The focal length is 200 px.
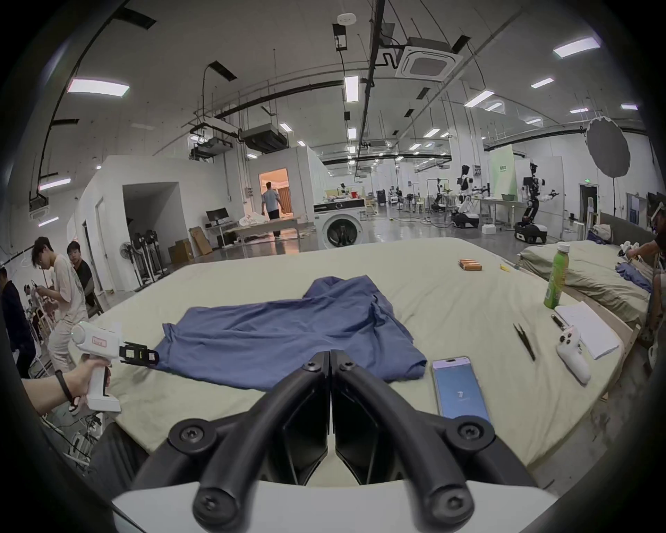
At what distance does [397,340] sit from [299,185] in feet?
23.723

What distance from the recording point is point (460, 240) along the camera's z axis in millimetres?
1027

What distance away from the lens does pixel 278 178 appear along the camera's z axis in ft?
22.301

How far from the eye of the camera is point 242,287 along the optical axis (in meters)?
0.762

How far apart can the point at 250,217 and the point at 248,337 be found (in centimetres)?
233.2

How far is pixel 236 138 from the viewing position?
5466 mm

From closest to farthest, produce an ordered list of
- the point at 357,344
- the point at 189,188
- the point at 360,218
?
the point at 357,344 < the point at 360,218 < the point at 189,188

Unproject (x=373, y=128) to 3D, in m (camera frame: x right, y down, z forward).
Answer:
(1.814, -6.206, 7.305)

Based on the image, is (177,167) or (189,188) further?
(189,188)

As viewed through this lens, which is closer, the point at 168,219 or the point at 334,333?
the point at 334,333

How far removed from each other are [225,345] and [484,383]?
53.2cm

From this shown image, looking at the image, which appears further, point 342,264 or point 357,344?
point 342,264

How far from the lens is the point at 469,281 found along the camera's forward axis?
547mm

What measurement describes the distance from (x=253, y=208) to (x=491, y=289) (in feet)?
25.585

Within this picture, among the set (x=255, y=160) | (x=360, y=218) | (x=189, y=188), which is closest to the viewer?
(x=360, y=218)

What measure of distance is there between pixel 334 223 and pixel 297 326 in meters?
1.909

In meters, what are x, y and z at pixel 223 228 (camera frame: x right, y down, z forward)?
(-3.703, -1.313, 5.934)

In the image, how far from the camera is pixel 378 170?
7632 millimetres

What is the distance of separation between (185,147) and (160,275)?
480.3cm

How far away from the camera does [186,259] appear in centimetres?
467.6

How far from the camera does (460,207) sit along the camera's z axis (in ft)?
13.285

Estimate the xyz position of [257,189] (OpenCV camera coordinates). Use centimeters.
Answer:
(-288.4, -297.8, 684.4)

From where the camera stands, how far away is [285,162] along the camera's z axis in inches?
255.79
